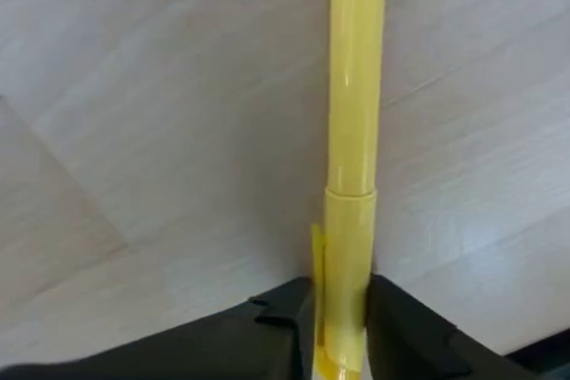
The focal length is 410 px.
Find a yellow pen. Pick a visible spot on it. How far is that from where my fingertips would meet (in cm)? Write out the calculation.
Where the fingertips would meet: pixel (322, 295), depth ≈ 11.0 cm
Yellow pen: pixel (356, 107), depth ≈ 8.6 cm
Forward = object depth - fingertip depth = 8.6 - 11.0 = -2.4 cm
Right of the fingertips ≈ 0.5 cm
Down from the fingertips ≈ -4.3 cm
Straight-line distance = √(forward² + right² + down²) = √((-2.4)² + 0.5² + (-4.3)²) = 4.9 cm
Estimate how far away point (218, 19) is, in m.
0.08
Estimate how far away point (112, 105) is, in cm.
8.9
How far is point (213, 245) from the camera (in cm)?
10.7
